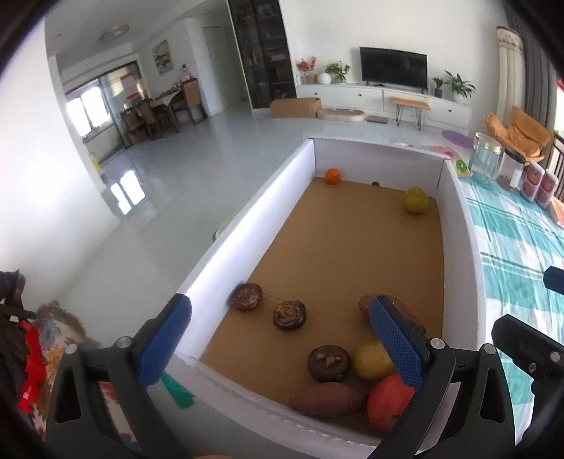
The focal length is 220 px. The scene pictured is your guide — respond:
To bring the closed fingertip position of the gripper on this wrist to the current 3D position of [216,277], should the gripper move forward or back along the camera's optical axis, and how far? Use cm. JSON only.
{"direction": "forward", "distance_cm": 11.4}

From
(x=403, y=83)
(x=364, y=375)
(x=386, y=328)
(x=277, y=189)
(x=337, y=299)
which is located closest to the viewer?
(x=386, y=328)

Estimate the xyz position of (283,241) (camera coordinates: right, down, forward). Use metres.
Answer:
(0.008, 0.013, 0.358)

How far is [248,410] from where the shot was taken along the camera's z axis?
4.77 inches

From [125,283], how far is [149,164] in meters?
2.015

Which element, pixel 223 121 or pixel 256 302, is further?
pixel 223 121

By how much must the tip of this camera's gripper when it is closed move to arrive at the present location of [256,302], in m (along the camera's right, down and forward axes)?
(-0.028, 0.051, 0.133)

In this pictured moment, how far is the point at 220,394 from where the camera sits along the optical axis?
133 mm

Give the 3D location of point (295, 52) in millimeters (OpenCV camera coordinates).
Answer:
(212, -2417, 2149)

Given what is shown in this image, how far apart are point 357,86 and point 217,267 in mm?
2822

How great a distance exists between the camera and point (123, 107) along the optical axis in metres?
3.275

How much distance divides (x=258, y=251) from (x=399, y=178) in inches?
12.57

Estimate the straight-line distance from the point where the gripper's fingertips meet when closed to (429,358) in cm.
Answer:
9.4

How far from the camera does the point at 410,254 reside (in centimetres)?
29.7

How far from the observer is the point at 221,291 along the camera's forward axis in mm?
259

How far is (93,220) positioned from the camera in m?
1.238

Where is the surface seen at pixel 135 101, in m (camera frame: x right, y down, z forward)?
(-3.245, -2.977, 3.422)

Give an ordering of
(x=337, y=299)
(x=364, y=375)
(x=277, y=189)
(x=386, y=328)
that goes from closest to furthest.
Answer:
(x=386, y=328), (x=364, y=375), (x=337, y=299), (x=277, y=189)

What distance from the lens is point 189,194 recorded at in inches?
66.23

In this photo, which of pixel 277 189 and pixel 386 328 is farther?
pixel 277 189

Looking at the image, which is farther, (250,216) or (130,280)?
(130,280)

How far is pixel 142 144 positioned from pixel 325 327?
4615mm

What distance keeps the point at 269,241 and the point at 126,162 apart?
3.820 m

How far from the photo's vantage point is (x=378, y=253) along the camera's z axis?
1.018 feet

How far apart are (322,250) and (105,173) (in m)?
4.131

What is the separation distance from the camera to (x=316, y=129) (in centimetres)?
215.1

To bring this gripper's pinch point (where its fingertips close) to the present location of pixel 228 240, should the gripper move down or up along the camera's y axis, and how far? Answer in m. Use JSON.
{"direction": "up", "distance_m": 0.027}
